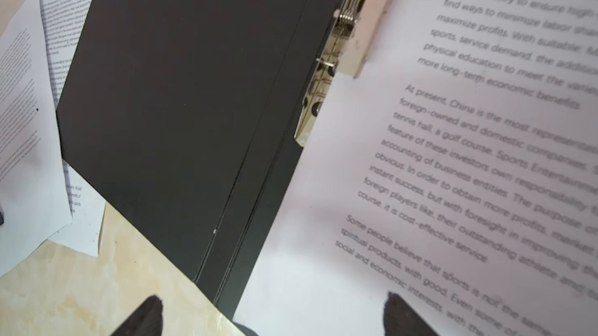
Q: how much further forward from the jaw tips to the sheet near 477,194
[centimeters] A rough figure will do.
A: 3 cm
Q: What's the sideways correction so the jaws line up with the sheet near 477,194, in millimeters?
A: right 87 mm
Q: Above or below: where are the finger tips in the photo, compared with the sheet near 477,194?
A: below
